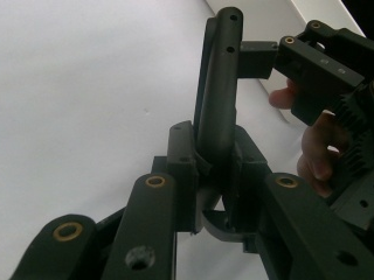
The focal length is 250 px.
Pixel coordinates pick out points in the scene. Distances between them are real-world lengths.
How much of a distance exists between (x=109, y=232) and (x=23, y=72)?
0.684ft

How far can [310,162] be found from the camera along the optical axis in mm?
170

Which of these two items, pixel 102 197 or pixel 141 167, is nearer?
pixel 102 197

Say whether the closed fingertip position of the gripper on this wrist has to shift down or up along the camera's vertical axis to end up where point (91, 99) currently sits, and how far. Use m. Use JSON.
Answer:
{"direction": "up", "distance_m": 0.040}

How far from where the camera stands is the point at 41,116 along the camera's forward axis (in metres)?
0.21

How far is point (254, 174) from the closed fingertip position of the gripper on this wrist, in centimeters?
3.6

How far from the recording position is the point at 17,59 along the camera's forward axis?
0.710 feet

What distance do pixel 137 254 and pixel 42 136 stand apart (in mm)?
196

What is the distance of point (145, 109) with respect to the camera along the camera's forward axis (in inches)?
10.18

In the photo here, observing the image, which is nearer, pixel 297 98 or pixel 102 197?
pixel 297 98

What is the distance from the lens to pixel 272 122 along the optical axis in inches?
13.13

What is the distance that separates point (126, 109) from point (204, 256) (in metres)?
0.16

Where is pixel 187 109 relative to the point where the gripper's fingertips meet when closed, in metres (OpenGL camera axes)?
(-0.006, 0.036, -0.170)

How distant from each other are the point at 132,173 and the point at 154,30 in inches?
6.63

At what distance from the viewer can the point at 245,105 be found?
32.2cm

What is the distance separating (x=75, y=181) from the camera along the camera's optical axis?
210mm

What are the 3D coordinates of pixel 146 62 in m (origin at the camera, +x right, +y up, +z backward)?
(-0.044, 0.085, -0.275)

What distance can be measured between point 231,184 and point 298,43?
0.11 metres

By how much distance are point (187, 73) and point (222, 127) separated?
0.21 metres

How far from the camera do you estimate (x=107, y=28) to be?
265 millimetres

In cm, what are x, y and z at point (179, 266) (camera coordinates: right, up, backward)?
(-0.7, -11.5, -22.8)

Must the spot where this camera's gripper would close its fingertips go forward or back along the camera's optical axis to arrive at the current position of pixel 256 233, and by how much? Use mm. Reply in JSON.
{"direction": "back", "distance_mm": 29}

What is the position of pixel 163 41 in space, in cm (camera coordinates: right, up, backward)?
(-2.7, 11.5, -29.4)

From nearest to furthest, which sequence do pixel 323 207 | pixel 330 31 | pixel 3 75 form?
pixel 323 207, pixel 330 31, pixel 3 75

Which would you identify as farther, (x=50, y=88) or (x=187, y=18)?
(x=187, y=18)

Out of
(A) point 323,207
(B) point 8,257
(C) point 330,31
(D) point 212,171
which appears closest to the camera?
(A) point 323,207

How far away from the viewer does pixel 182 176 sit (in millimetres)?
81
